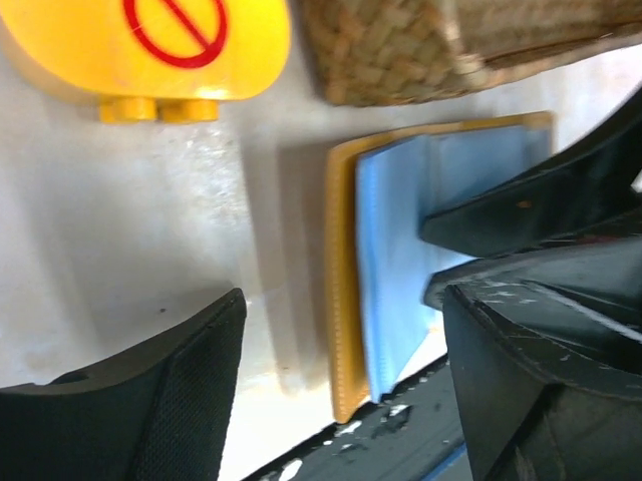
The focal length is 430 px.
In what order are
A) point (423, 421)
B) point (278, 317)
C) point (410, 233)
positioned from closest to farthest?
point (278, 317), point (410, 233), point (423, 421)

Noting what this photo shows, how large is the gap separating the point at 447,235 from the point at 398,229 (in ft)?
0.10

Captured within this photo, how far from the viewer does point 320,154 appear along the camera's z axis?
167 millimetres

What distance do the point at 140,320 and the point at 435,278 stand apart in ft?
0.33

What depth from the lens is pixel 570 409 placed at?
6.3cm

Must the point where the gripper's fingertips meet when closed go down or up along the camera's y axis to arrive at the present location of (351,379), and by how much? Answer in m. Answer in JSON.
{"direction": "down", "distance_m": 0.037}

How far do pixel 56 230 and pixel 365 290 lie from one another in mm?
102

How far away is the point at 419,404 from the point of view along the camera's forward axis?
8.97 inches

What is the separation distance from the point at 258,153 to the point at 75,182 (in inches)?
2.22

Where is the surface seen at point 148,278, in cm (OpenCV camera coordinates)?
(-5.3, 1.2, 13.7)

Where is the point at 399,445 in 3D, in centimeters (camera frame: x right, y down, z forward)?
(4.1, 10.7, 22.3)

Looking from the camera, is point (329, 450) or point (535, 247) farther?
point (329, 450)

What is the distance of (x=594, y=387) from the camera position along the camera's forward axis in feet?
0.21

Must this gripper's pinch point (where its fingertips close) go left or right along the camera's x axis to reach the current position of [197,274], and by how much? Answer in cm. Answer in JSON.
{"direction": "left", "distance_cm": 5.0}

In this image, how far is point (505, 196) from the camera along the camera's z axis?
0.595 feet

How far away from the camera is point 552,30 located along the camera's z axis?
244 millimetres

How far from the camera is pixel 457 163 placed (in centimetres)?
20.0

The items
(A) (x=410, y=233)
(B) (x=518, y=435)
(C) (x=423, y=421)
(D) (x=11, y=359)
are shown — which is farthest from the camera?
(C) (x=423, y=421)

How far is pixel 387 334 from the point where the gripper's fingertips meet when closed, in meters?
0.04

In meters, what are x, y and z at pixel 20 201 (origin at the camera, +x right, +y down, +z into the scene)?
(-0.077, -0.010, 0.115)

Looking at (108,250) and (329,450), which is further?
(329,450)

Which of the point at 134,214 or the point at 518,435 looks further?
the point at 134,214

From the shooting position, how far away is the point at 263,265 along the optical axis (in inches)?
6.31

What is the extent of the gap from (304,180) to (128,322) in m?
0.08

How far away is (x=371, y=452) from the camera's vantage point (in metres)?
0.21

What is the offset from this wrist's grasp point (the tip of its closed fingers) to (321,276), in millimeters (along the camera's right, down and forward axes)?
(-9, -5, 28)
